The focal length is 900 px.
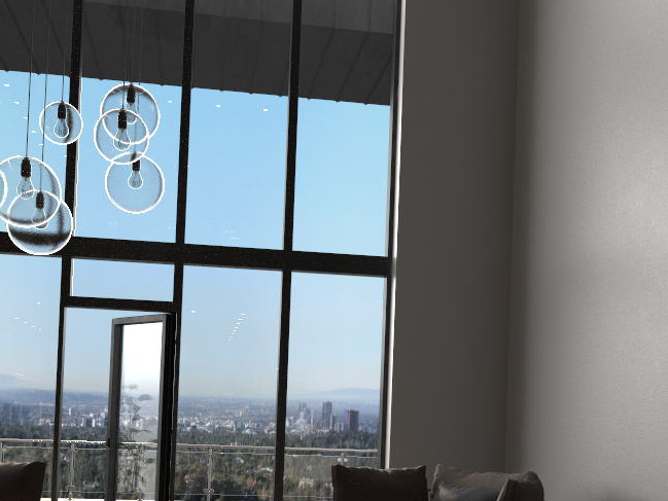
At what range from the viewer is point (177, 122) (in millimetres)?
7471

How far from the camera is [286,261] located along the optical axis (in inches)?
288

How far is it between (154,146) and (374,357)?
8.01 feet

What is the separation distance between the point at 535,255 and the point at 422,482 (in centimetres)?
200

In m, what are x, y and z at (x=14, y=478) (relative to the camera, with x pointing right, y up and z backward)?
(-1.83, -1.30, -5.03)

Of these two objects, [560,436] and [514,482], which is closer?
[514,482]

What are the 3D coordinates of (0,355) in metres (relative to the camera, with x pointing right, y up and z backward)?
(-2.58, -0.81, -6.94)

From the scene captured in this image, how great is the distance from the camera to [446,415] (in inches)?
281

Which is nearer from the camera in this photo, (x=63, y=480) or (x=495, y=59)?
(x=495, y=59)

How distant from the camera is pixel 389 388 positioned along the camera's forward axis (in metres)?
7.18

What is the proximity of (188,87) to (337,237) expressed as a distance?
1.66 metres

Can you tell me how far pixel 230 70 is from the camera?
25.0ft

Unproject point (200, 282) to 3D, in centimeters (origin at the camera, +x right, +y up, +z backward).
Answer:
(-107, -26, -728)

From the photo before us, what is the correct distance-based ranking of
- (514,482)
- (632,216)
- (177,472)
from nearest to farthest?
1. (514,482)
2. (632,216)
3. (177,472)

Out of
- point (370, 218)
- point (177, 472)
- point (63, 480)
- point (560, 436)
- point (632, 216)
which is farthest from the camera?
point (63, 480)

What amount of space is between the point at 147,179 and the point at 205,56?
13.5ft

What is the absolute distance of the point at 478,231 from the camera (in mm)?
7427

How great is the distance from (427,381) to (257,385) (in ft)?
4.49

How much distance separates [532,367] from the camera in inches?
265

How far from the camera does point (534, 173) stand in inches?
279

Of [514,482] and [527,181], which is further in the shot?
[527,181]

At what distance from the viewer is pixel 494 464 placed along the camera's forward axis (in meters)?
7.12

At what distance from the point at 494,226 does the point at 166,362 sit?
2871 mm
